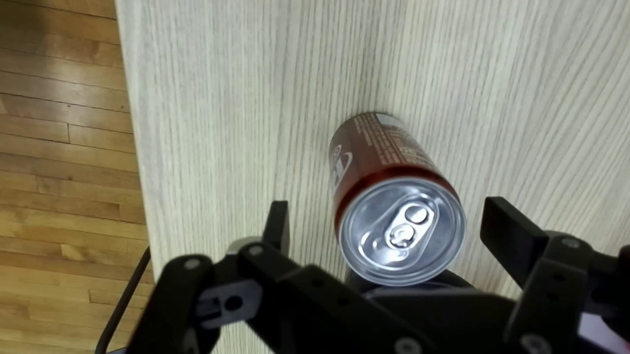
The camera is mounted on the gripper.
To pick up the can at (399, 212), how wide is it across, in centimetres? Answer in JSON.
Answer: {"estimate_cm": 4.9}
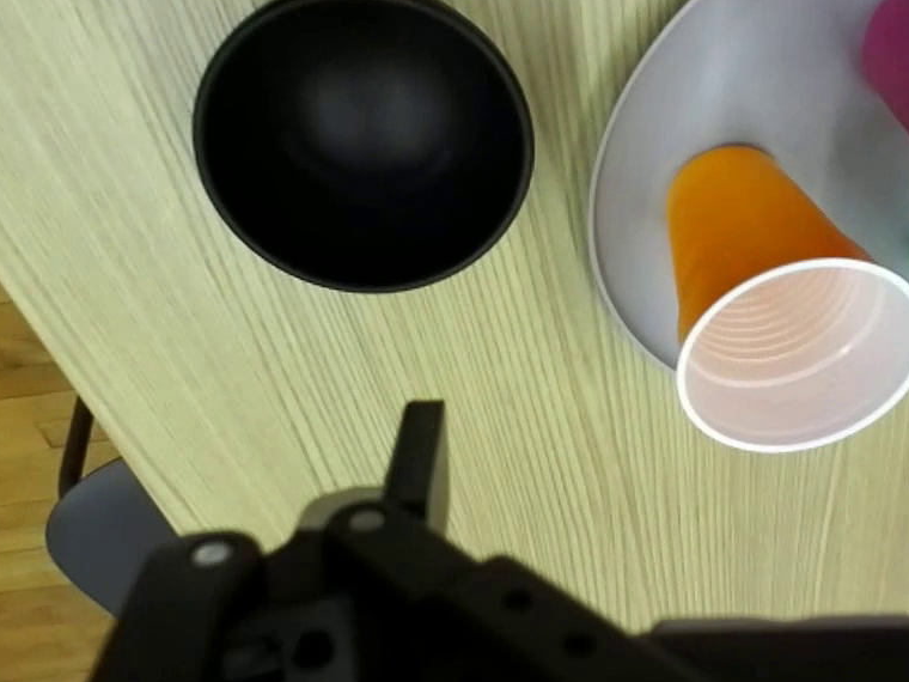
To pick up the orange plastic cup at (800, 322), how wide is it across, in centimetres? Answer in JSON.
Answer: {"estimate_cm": 11.3}
